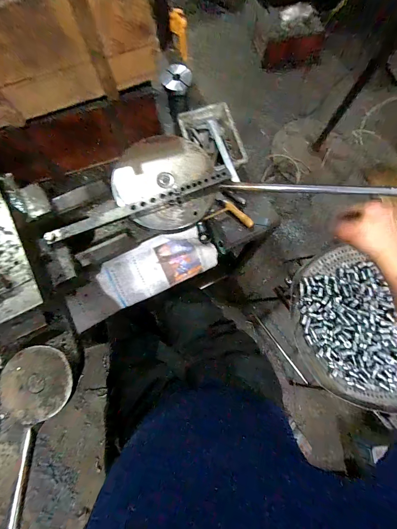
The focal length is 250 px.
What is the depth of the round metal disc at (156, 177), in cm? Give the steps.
Opposite edges: (111, 193), (214, 194)
Real size ≈ 19.0 cm
Apparent size = √((214 − 111)² + (194 − 193)²) = 103 px
Distance from the camera = focal length × real size / apparent size = 250 × 19.0 / 103 = 46.1 cm
